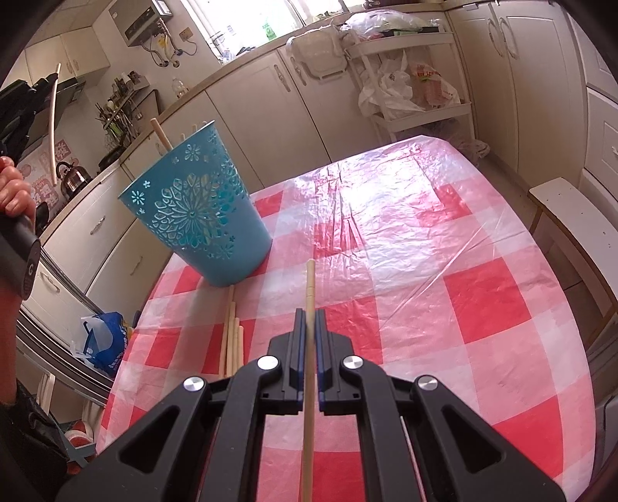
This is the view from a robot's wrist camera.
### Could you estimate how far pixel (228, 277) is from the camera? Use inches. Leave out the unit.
10.0

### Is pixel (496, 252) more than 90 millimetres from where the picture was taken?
yes

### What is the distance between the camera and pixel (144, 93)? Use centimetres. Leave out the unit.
110.7

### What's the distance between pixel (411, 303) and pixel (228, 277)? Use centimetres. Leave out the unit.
19.1

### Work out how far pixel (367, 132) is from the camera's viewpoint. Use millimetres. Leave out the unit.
920

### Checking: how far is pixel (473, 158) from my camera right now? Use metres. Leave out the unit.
0.718

